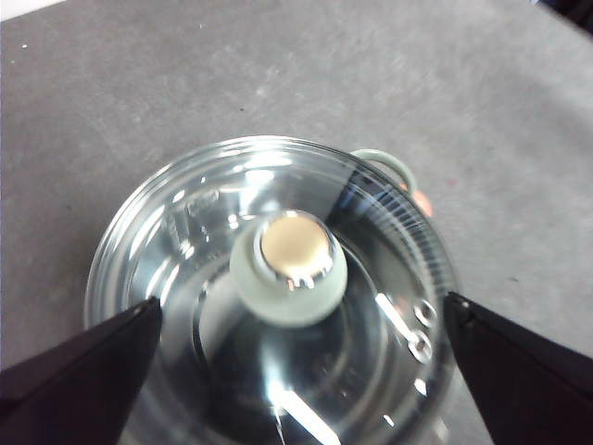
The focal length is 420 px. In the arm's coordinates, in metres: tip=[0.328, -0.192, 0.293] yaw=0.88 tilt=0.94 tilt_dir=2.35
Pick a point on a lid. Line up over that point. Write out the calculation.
Lid: at (299, 273)
Spot straight below the gripper: (264, 419)
Error right in the picture ≈ 0.008 m
Error up in the picture ≈ 0.051 m
Picture right, in the arm's axes = (cos(yaw), sin(yaw)) = (cos(0.88), sin(0.88)) = (0.637, 0.771)
Picture up, in the arm's axes = (-sin(yaw), cos(yaw)) = (-0.771, 0.637)
Move = error right × picture right + error up × picture up = 0.008 × (0.637, 0.771) + 0.051 × (-0.771, 0.637) = (-0.034, 0.039) m
Goal = tip + move = (0.328, -0.192) + (-0.034, 0.039) = (0.294, -0.153) m
Distance to move = √((-0.034)² + 0.039²) = 0.052 m
Lined up before the move (within 0.02 m)? 0.052 ≥ 0.02, so no
